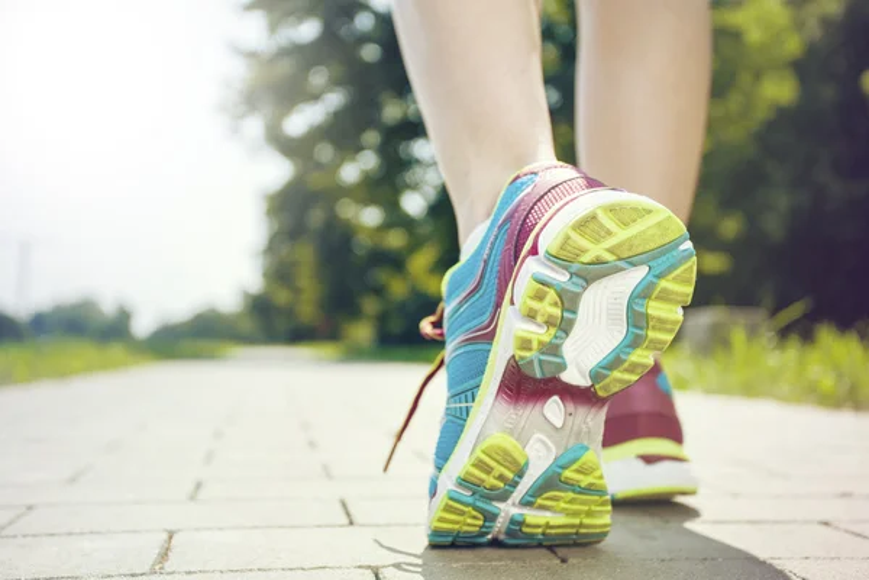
Taking depth into account, the running shoe located at column 546, row 354 and the white midsole located at column 504, row 360 are 29 mm apart.
The distance separating the shoe heel located at column 603, row 292 and pixel column 619, row 469 is roughly 223 mm.
Ranking the white midsole located at column 504, row 360 and the shoelace located at column 430, row 335 by depth, the farther comes out as the shoelace.
Of pixel column 668, row 64 and the running shoe located at column 546, row 354, the more distant from the viewpoint is pixel column 668, row 64.
The teal shoe upper located at column 490, row 290 and the shoelace located at column 430, row 335 sit about 109 mm from each other.
